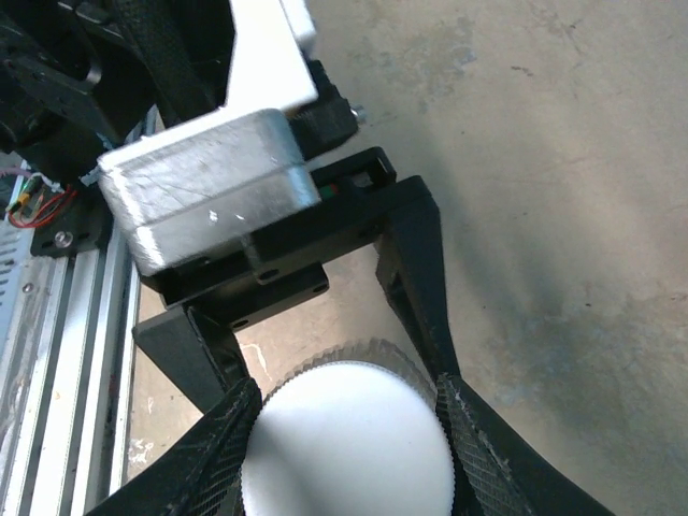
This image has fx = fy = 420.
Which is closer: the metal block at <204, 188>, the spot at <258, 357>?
The metal block at <204, 188>
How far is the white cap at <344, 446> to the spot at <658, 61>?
Roughly 0.459 m
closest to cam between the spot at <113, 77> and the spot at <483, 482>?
The spot at <483, 482>
